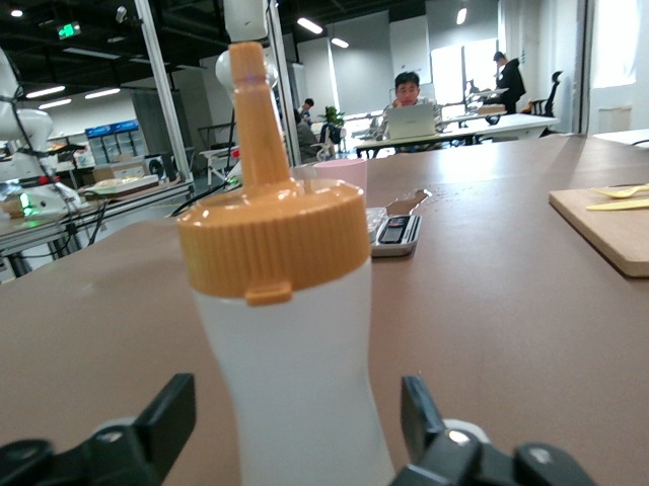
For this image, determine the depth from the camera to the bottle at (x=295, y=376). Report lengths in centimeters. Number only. 11.3
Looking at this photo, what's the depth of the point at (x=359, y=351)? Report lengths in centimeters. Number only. 12.2
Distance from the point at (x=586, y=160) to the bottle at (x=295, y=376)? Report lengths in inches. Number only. 43.0
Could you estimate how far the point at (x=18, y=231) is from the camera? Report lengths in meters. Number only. 1.271
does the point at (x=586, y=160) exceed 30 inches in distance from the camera Yes
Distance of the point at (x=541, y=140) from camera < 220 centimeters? Yes
